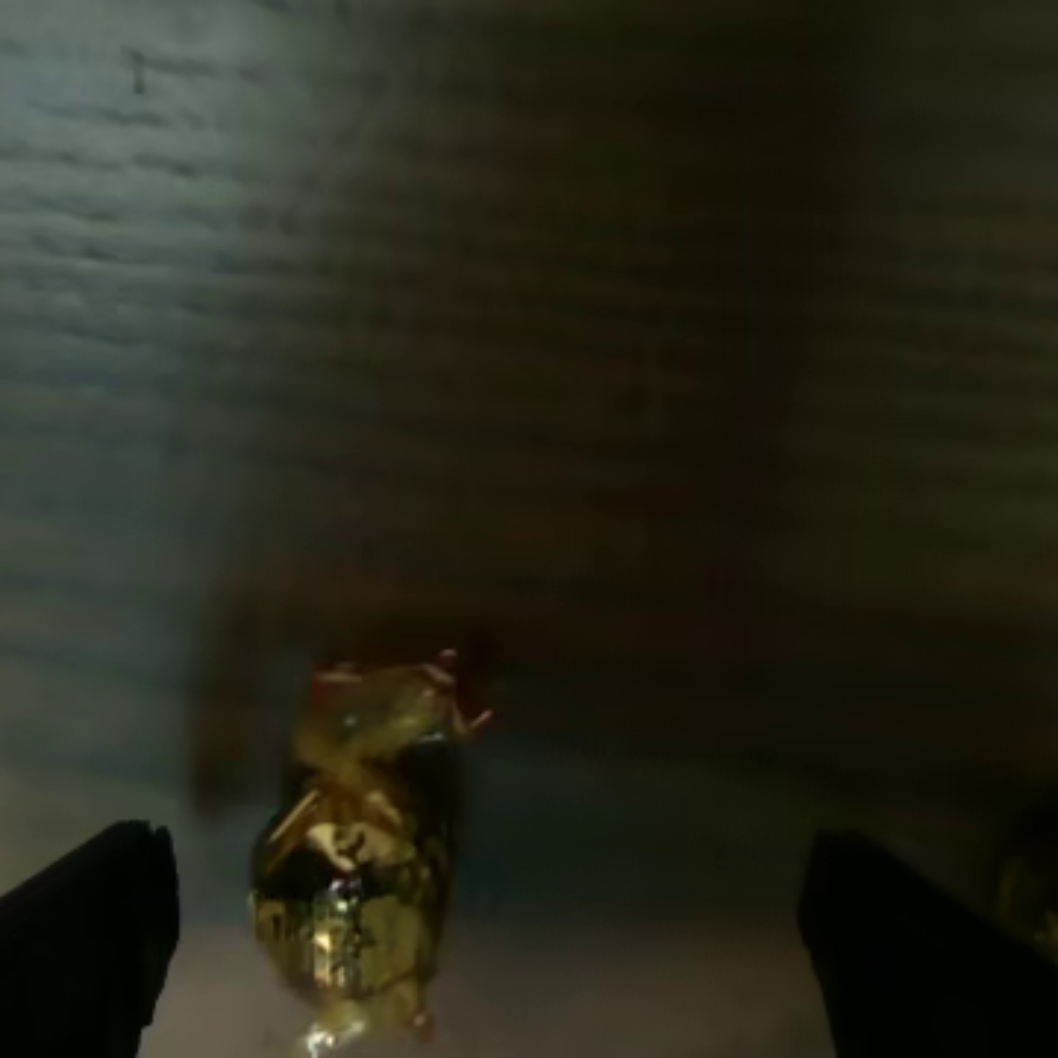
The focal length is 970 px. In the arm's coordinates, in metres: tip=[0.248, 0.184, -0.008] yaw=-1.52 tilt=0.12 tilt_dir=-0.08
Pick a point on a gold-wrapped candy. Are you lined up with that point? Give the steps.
Gold-wrapped candy: at (351, 856)
Spot straight below the gripper: (503, 794)
Gap right in the image ≈ -0.015 m
Gap up in the image ≈ 0.003 m
Image right, in the arm's axes = (cos(yaw), sin(yaw)) = (cos(-1.52), sin(-1.52)) = (0.051, -0.999)
Image up, in the arm's axes = (-sin(yaw), cos(yaw)) = (0.999, 0.051)
Move = gap right · image right + gap up · image up = -0.015 · (0.051, -0.999) + 0.003 · (0.999, 0.051) = (0.002, 0.015) m
Goal = tip + move = (0.248, 0.184) + (0.002, 0.015) = (0.250, 0.199) m
Distance to move = √(0.002² + 0.015²) = 0.015 m
Lined up (within 0.02 m)? 0.015 < 0.02, so yes
